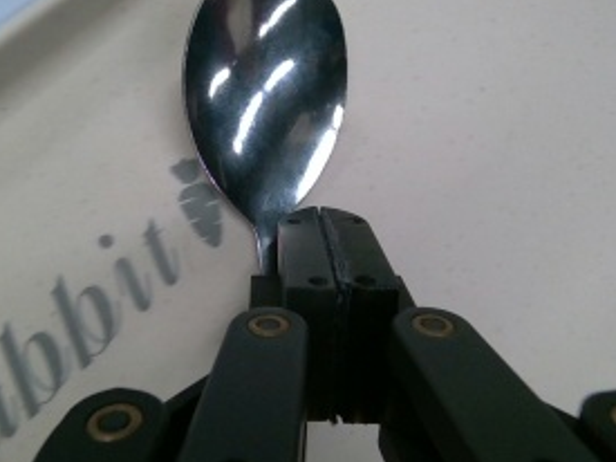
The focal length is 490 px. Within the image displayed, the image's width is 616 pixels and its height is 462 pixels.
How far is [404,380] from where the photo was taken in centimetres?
6.6

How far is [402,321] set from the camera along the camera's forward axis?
0.071 meters

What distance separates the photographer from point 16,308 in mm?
92

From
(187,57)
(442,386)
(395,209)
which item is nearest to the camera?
(442,386)

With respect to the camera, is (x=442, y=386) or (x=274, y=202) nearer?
(x=442, y=386)

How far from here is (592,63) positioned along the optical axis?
0.146 metres

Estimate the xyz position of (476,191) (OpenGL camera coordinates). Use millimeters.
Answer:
(43, 10, -129)

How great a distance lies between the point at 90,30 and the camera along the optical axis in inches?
3.95

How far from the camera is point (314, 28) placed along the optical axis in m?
0.096

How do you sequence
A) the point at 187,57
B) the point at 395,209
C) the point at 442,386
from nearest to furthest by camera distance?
the point at 442,386
the point at 187,57
the point at 395,209

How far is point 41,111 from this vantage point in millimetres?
97

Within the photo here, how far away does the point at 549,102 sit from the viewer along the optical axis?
0.459 feet

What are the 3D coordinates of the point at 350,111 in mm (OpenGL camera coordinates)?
(10, 29, -121)

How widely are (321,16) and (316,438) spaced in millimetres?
89

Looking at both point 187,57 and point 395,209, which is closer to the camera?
point 187,57

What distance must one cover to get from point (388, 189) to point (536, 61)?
6.0 centimetres

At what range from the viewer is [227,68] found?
0.092 metres

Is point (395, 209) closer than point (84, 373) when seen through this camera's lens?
No

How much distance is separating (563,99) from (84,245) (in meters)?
0.131

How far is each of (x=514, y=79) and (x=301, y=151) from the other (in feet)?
0.242

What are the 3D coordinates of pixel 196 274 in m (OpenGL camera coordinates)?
(-0.024, -0.010, -0.104)

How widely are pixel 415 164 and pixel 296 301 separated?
0.064 m

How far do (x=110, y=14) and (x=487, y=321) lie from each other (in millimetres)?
114
